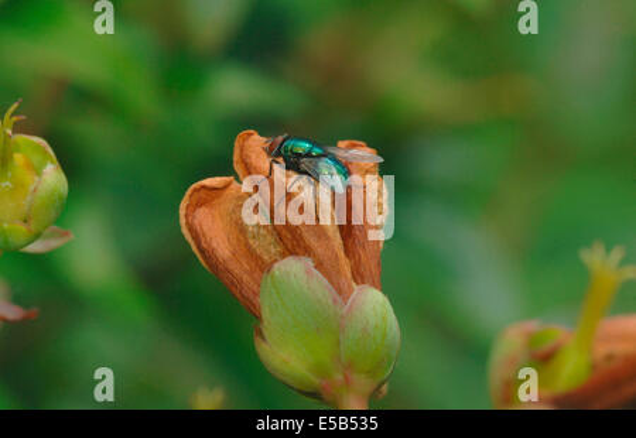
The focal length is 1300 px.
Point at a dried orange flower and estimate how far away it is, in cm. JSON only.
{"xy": [300, 276], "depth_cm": 10.2}
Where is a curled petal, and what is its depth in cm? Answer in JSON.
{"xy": [297, 233], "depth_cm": 10.6}
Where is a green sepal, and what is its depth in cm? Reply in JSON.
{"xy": [300, 320], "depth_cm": 10.2}
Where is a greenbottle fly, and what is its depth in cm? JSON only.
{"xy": [317, 160], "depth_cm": 11.3}
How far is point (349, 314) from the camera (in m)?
0.10
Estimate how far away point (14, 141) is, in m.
0.11
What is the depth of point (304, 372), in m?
0.10
